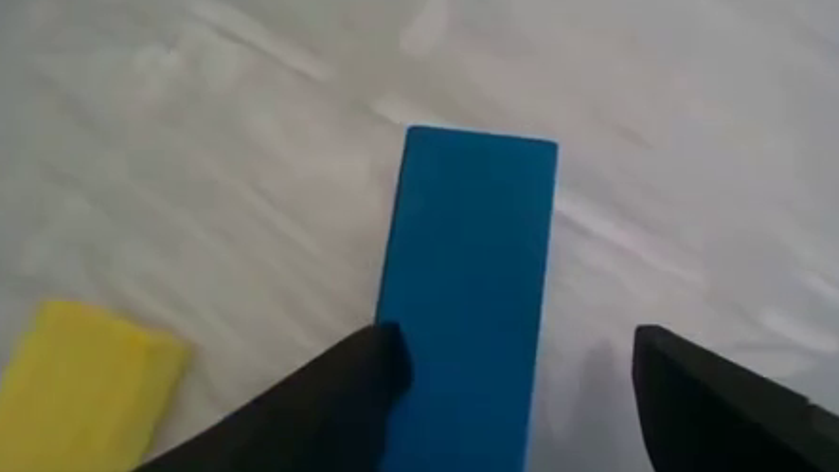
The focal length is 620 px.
To bring the yellow block at x=91, y=374 within the gripper's grasp, should the gripper travel toward the camera image's right side?
No.
To close up the packing gap between the gripper and the yellow block at x=91, y=374, which direction should the yellow block at x=91, y=374 be pushed, as seen from the camera, right or left?
Right.
